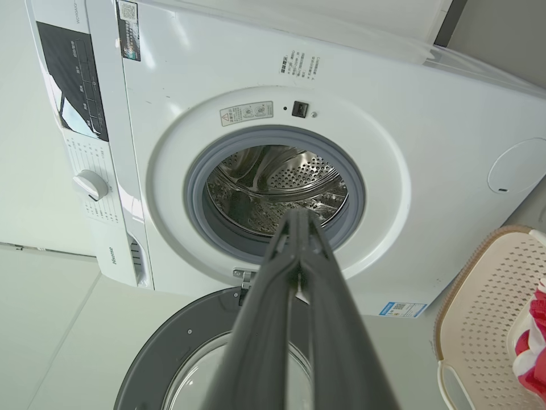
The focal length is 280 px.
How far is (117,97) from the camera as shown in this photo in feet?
1.330

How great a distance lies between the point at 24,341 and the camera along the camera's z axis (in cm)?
102.9

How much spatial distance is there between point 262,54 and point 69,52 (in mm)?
252

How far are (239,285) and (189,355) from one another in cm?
18.0

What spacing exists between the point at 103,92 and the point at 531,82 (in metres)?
0.785

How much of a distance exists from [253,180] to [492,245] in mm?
691

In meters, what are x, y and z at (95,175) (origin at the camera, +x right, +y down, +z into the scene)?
(-0.305, -0.050, 0.502)

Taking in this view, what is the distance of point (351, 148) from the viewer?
45.6 cm

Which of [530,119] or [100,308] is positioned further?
[100,308]

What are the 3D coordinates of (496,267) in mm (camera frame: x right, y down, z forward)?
(378, 106, 447)

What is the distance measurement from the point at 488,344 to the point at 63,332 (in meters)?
1.334

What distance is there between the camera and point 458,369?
1.543 feet

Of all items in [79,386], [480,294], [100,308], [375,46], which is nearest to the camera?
[375,46]

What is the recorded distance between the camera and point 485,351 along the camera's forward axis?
491 millimetres

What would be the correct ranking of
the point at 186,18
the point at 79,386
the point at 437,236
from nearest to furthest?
the point at 186,18 → the point at 437,236 → the point at 79,386

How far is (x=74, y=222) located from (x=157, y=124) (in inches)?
42.18

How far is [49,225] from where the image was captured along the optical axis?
1.255 meters

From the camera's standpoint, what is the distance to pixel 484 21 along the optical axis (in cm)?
68.1

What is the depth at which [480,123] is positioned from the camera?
1.307ft

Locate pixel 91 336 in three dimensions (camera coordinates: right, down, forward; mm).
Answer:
(-677, 490, 1088)

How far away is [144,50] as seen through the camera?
1.186 ft

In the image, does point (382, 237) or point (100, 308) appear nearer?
point (382, 237)

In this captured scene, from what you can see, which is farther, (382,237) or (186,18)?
(382,237)
